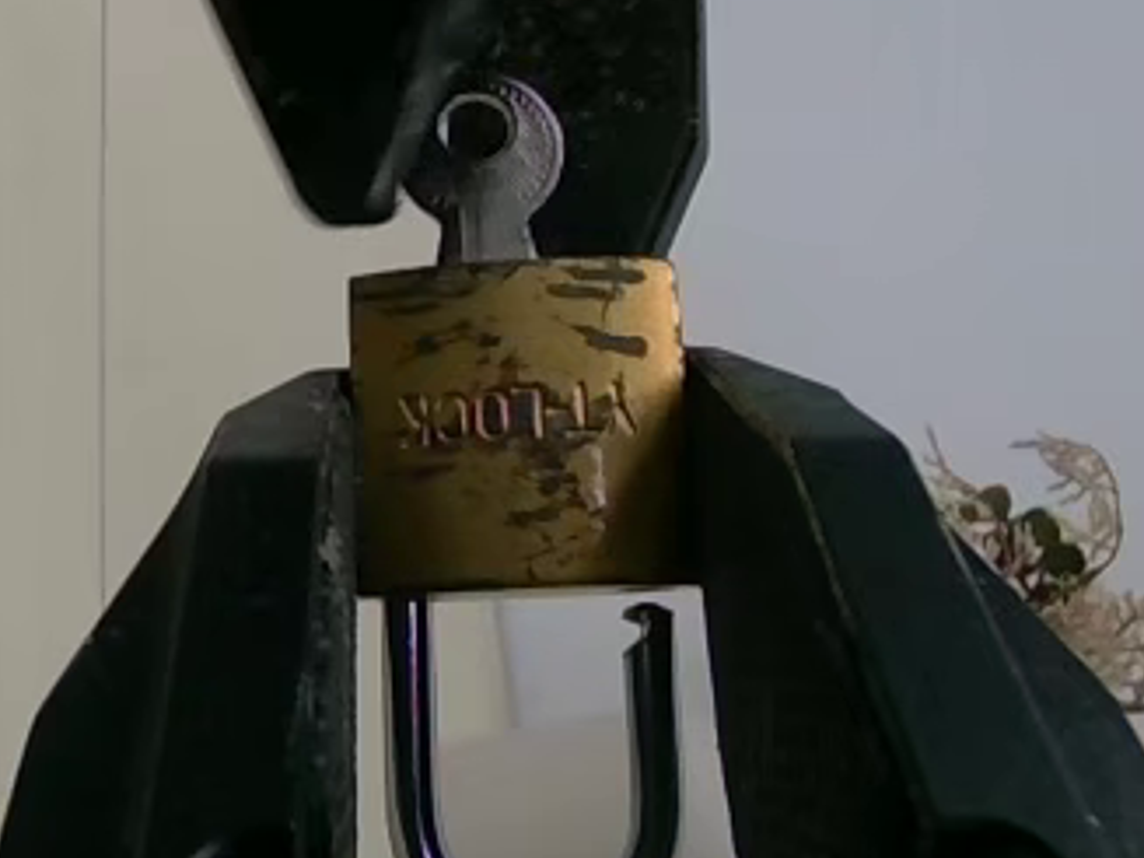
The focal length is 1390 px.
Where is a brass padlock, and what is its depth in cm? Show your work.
Location: (512, 421)
Endpoints: (514, 260), (524, 585)
Size in the image = sqrt((524 - 514)^2 + (585 - 260)^2) = 325 px
True size: about 2.3 cm
Distance from the camera = focal length * true size / size in the image = 1390 * 2.3 / 325 = 9.8 cm
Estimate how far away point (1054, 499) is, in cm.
66.3
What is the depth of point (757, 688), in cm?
8.0
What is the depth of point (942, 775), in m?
0.060
